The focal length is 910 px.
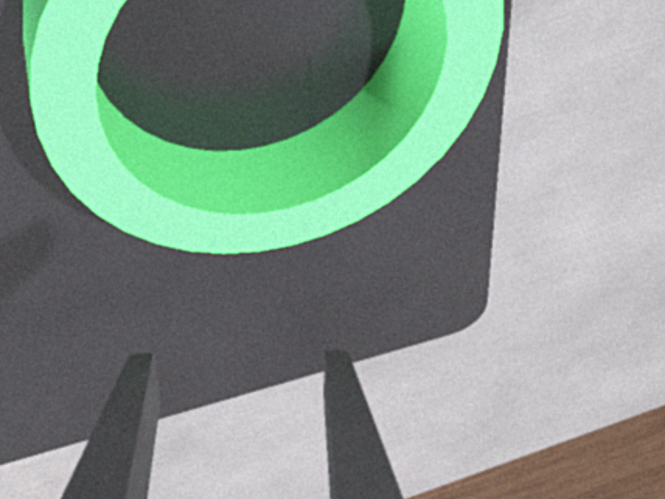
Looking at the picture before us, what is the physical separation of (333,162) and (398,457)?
0.592ft

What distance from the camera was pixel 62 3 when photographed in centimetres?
16.2

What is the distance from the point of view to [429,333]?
31.5cm

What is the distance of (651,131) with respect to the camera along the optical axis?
27.7 centimetres

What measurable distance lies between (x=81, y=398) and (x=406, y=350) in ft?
0.362

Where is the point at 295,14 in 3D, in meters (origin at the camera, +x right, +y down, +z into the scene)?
(-0.008, -0.054, 0.208)

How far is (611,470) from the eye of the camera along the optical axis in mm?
2594

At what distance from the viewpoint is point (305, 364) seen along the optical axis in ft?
1.005

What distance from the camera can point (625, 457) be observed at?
2.563 m

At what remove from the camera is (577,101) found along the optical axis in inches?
10.16

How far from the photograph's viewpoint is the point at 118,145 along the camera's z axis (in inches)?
7.80

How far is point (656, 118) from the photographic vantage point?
10.76 inches

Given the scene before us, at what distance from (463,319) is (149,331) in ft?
0.355

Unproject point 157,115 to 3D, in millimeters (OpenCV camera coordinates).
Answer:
(-42, -32, 216)

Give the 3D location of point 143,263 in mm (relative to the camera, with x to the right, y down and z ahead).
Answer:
(-52, 4, 250)
